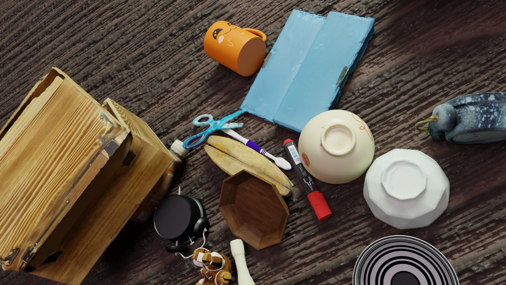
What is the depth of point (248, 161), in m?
0.605
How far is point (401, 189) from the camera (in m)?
0.475
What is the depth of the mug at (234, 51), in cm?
70.9
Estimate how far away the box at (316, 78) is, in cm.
65.2
